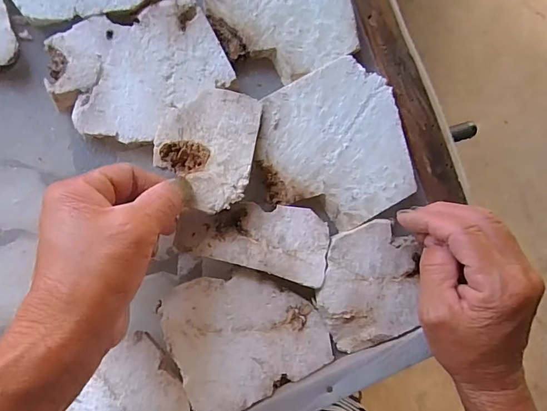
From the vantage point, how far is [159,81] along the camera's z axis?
0.282m

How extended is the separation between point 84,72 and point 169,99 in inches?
2.28

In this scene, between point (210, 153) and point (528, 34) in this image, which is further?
point (528, 34)

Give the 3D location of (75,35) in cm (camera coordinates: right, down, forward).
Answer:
(-13.3, -11.4, 27.3)

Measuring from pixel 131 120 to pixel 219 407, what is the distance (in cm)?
20.3

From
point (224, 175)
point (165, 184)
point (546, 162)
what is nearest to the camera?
point (165, 184)

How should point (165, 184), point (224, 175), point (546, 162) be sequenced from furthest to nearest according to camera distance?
point (546, 162), point (224, 175), point (165, 184)

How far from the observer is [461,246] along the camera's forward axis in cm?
24.0

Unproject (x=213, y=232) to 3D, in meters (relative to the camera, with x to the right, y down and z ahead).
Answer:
(-0.041, 0.019, 0.279)

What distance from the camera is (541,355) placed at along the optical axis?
1.214 m

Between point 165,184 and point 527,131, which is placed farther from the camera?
point 527,131

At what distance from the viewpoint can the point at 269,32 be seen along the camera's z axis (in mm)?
285

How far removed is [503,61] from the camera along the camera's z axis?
1.282 metres

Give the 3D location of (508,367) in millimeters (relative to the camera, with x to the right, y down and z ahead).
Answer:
(143, 98, 245)

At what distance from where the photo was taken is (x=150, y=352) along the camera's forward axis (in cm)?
27.2

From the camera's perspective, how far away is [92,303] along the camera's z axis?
19.2 cm

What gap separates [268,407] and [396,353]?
96mm

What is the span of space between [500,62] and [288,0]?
4.143 ft

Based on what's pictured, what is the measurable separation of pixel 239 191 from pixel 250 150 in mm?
30

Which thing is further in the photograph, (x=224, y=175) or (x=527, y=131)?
(x=527, y=131)

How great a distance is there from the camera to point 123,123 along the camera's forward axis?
27.8 cm

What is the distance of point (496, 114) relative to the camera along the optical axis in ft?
4.105

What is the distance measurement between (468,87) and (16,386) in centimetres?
139.4
